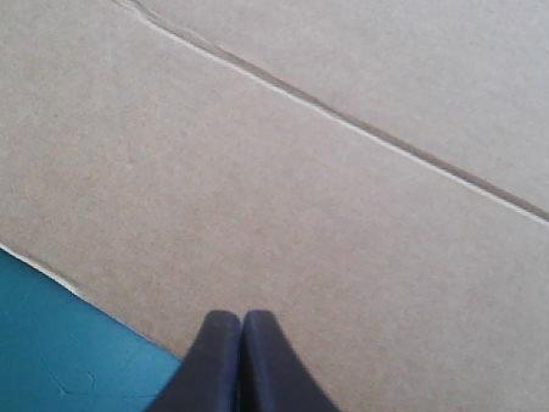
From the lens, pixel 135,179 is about 21 centimeters away.
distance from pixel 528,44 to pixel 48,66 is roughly 17 centimeters
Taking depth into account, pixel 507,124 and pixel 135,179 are 13 centimeters apart.
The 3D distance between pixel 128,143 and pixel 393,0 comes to 11 centimeters.
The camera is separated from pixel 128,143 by 21 centimeters.
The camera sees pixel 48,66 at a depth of 22 centimeters.
